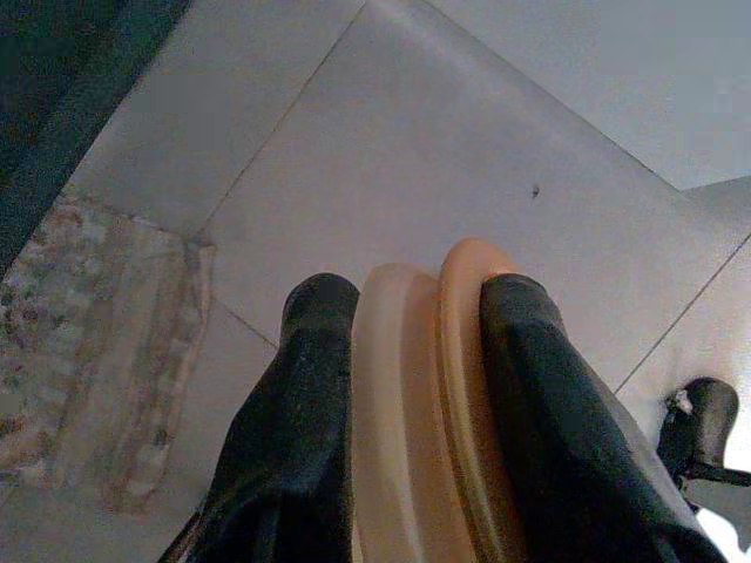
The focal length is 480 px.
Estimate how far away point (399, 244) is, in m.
0.63
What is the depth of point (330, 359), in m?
0.07
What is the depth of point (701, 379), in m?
0.59
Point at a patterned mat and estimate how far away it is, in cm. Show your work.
Pixel: (101, 339)
Opposite edges: (53, 488), (126, 216)
Span in the image = sqrt((126 - 53)^2 + (488 - 216)^2) = 282 px
Real span: about 38.0 cm
Distance from the camera = focal length * real span / span in the image = 480 * 38.0 / 282 = 64.7 cm
